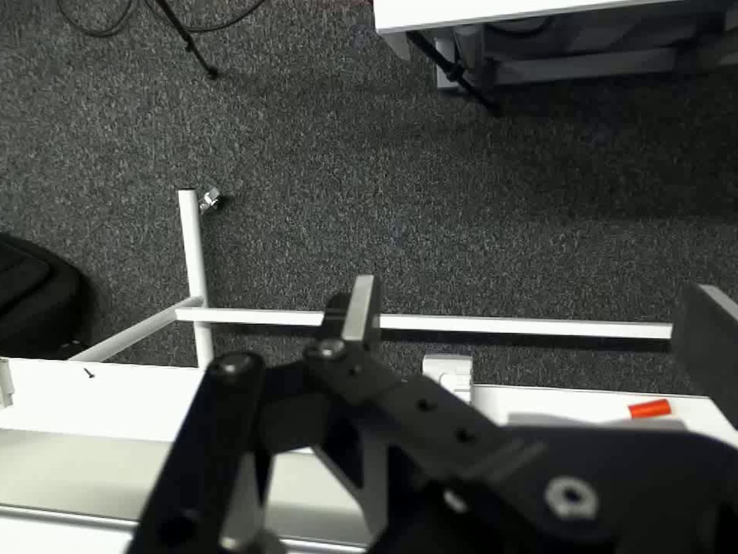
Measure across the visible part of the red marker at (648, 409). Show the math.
True size ≈ 4.4 cm
Endpoints: (629, 413), (670, 405)
Apparent size = √((670 − 629)² + (413 − 405)²) = 42 px
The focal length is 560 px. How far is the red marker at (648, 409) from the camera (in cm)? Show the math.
Depth = focal length × true size ÷ apparent size = 560 × 4.4 ÷ 42 = 58.7 cm
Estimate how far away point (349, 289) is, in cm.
134.4
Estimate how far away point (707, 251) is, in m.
1.182
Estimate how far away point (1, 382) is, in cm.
74.3
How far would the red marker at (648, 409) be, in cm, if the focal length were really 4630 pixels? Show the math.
Depth = focal length × true size ÷ apparent size = 4630 × 4.4 ÷ 42 = 485.0 cm
